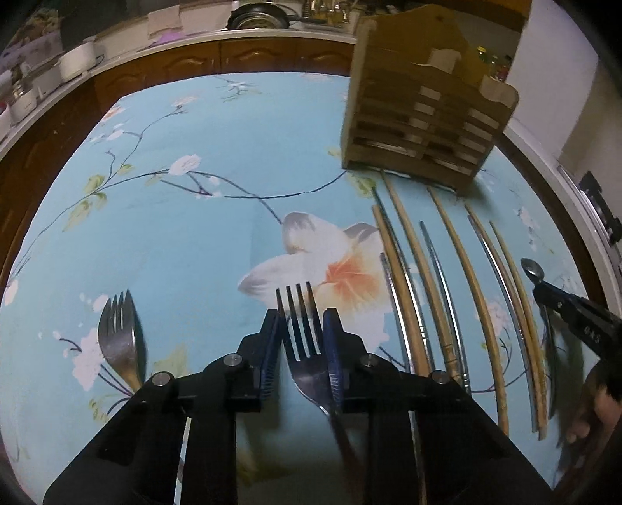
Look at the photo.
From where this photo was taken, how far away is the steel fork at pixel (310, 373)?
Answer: Somewhere near 11.3 centimeters.
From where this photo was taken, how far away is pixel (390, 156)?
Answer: Somewhere near 19.1 centimeters.
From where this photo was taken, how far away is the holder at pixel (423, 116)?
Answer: Somewhere near 15.1 centimeters.
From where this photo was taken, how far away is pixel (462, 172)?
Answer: Somewhere near 19.0 centimeters.
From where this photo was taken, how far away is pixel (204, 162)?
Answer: Somewhere near 19.5 centimeters.
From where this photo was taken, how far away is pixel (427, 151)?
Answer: Somewhere near 17.9 centimeters.
